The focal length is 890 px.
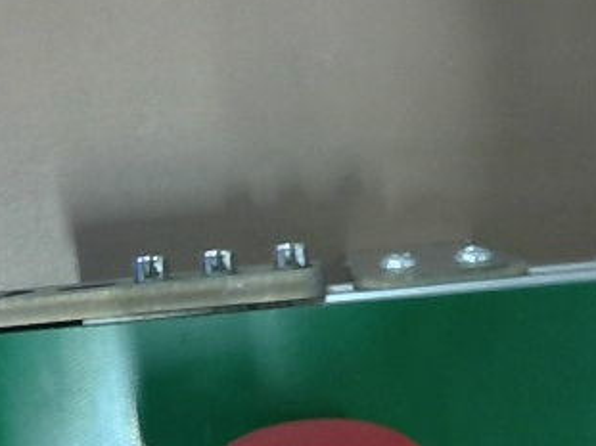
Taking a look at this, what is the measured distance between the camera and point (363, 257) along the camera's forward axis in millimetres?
238

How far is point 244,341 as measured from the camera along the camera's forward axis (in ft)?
0.566

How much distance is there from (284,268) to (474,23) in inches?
3.94

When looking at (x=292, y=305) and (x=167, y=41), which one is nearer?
(x=292, y=305)

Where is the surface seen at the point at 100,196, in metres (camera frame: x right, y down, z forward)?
(-0.054, -0.007, 0.242)

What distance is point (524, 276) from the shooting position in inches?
6.87

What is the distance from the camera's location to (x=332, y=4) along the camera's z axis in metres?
0.237

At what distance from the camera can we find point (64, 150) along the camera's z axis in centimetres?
24.2

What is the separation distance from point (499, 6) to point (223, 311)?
0.117 meters

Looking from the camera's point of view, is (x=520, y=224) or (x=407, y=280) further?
(x=520, y=224)

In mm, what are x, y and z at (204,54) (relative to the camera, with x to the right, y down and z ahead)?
(-25, -45, 239)

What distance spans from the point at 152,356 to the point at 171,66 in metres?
0.096

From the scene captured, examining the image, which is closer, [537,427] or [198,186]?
[537,427]

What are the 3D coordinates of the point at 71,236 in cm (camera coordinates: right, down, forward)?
(-6.2, 0.4, 24.3)

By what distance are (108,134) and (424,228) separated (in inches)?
3.52

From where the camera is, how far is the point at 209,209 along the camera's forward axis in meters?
0.242

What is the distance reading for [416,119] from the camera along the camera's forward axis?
0.238 meters

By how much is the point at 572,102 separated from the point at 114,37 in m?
0.123

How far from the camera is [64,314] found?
17.4 centimetres

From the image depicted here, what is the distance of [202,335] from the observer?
173 millimetres

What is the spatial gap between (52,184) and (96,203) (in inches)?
0.52
